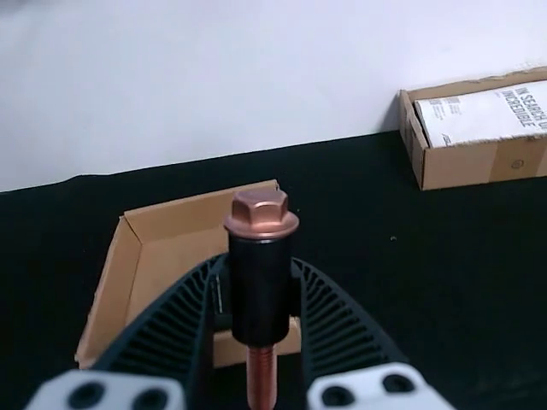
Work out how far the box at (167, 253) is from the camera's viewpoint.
388 mm.
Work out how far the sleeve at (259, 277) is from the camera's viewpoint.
115 mm.
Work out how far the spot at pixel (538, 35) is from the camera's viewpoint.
387 mm.
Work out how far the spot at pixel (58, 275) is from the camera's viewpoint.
405 mm.
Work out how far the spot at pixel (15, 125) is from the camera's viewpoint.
454 mm.
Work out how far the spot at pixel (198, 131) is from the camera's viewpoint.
460 mm.
